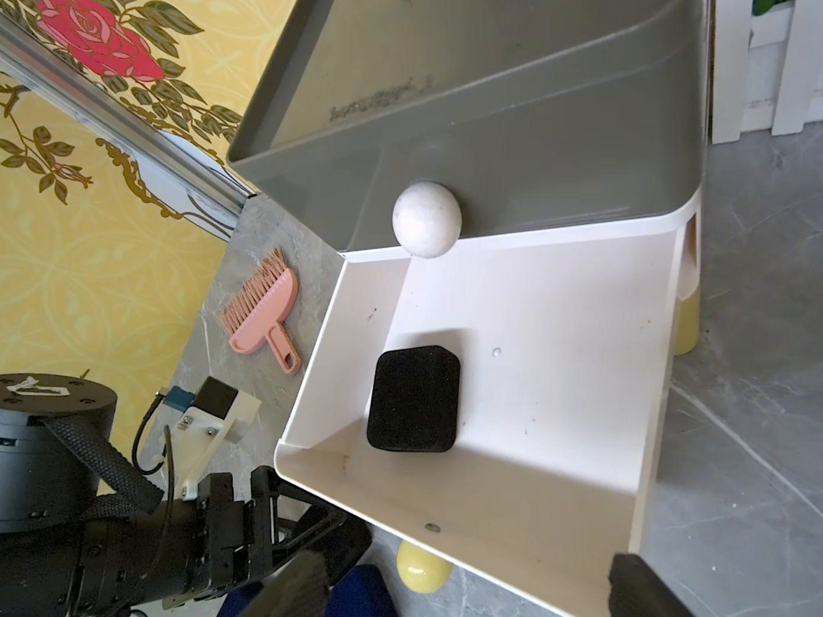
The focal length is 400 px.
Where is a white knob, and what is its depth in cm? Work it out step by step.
Position in the image: (425, 215)
Opposite edges: (393, 219), (461, 219)
Span in the image = 461 - 393 = 68 px
True span ≈ 2.8 cm
Depth = focal length × true span / span in the image = 400 × 2.8 / 68 = 16.5 cm
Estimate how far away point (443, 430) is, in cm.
23.4
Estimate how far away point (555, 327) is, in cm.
23.1
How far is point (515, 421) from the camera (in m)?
0.23
